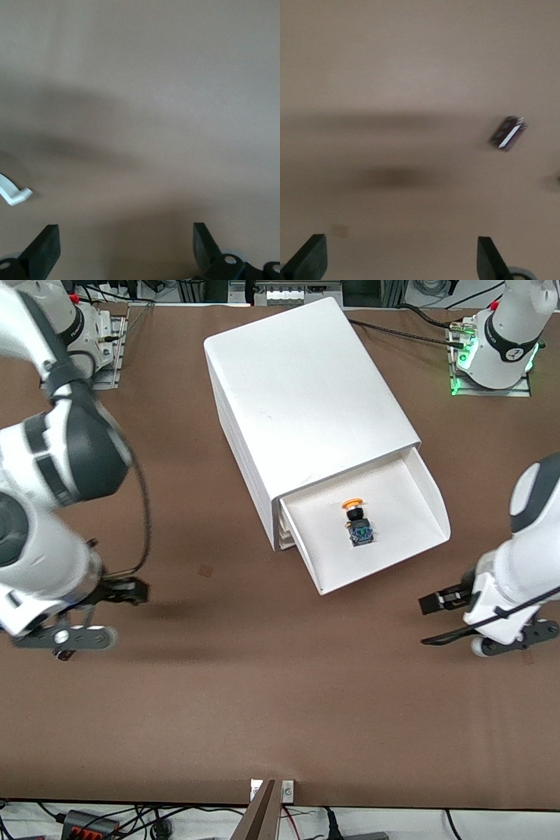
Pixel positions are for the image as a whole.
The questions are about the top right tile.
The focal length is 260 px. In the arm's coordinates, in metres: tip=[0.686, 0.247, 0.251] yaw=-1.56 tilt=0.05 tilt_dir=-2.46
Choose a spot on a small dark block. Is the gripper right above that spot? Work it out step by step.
Small dark block: pixel (507, 132)
Where the gripper would land: (407, 159)
Gap right in the picture ≈ 0.153 m
Gap up in the picture ≈ 0.044 m
Picture right, in the arm's axes = (cos(yaw), sin(yaw)) = (cos(-1.56), sin(-1.56)) = (0.011, -1.000)
Picture up, in the arm's axes = (-sin(yaw), cos(yaw)) = (1.000, 0.011)
Move = gap right * picture right + gap up * picture up = 0.153 * (0.011, -1.000) + 0.044 * (1.000, 0.011) = (0.046, -0.153) m
Target = tip + move = (0.686, 0.247) + (0.046, -0.153) = (0.732, 0.094) m
Distance to move = sqrt(0.046^2 + (-0.153)^2) = 0.160 m
Lined up (within 0.02 m)? 0.160 >= 0.02, so no
